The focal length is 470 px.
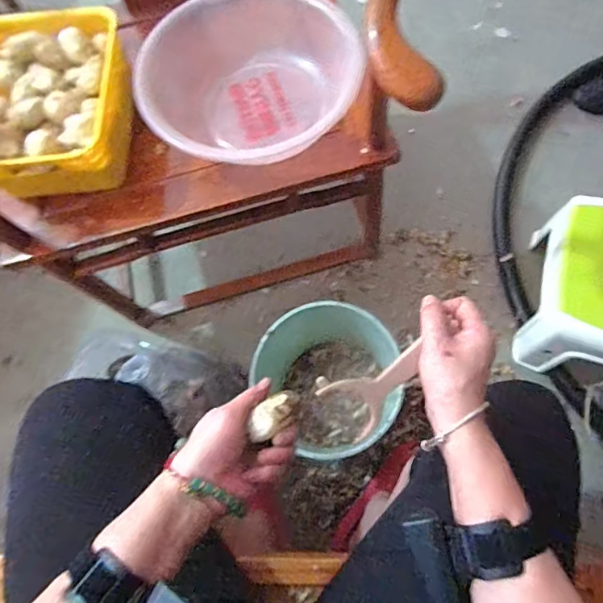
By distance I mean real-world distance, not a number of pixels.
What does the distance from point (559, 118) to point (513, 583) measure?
3.652ft

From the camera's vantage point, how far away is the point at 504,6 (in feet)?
3.885

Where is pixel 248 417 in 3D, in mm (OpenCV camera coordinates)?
(-46, 104, 441)

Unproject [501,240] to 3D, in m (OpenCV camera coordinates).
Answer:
(0.442, -0.135, 0.984)

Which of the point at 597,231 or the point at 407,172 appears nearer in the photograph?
the point at 597,231

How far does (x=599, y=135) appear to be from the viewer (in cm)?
109.1

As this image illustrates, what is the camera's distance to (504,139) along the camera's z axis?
1.037 metres

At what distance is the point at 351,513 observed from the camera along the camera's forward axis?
33.74 inches

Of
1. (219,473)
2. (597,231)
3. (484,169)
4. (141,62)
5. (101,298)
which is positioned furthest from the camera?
(484,169)

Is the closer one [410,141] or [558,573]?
[558,573]

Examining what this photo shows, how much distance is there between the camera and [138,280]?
0.981 m

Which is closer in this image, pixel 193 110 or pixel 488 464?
pixel 488 464

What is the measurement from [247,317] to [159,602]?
26.91 inches

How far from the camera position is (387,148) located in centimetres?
65.0

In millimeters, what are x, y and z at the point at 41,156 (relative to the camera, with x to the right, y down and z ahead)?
(-315, -179, 593)

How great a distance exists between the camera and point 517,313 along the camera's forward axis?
0.914 m

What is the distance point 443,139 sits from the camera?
3.592 feet

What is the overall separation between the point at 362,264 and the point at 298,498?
47.9cm

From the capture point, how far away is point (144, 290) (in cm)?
99.1

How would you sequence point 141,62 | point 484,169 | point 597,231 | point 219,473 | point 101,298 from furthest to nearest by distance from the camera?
point 484,169
point 101,298
point 597,231
point 141,62
point 219,473

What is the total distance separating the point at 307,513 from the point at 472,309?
24.16 inches

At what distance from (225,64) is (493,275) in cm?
66.8

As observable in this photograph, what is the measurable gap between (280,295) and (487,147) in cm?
60.0
